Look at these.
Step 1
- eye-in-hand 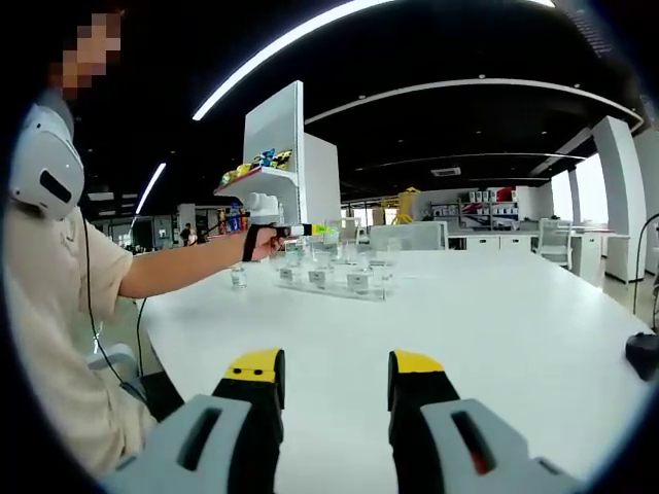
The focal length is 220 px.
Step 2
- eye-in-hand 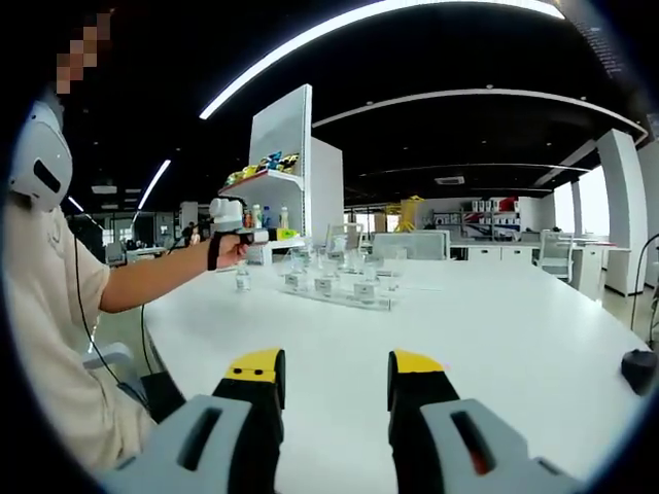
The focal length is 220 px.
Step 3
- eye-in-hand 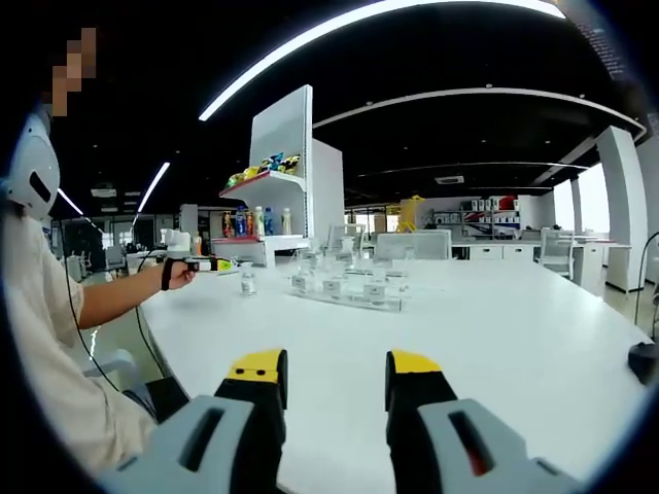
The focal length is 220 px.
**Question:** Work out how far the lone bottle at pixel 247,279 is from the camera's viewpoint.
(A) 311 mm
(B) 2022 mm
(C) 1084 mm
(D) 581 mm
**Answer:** (D) 581 mm

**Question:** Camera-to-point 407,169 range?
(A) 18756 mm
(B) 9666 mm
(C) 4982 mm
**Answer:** (C) 4982 mm

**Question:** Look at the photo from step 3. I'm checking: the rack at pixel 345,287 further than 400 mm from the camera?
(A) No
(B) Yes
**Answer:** (B) Yes

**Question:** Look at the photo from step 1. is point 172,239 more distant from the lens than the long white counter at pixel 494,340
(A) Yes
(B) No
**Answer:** (A) Yes

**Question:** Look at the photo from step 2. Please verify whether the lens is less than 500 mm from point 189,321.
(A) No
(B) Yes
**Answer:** (B) Yes

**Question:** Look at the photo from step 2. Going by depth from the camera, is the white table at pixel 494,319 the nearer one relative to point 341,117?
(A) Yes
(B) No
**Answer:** (A) Yes

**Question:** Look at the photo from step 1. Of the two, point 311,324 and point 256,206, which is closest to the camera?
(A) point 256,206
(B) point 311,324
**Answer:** (B) point 311,324

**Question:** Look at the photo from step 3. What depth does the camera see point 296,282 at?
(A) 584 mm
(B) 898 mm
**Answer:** (A) 584 mm

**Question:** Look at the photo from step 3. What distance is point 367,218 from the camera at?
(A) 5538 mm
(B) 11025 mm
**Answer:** (A) 5538 mm

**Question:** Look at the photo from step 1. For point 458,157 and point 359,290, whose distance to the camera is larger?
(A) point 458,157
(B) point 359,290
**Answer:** (A) point 458,157

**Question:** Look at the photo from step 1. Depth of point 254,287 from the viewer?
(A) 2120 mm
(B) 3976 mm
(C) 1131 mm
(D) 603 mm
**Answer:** (D) 603 mm

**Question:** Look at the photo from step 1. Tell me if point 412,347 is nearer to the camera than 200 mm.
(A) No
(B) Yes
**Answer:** (A) No

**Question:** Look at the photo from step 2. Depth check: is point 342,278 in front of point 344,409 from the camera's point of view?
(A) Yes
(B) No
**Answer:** (B) No

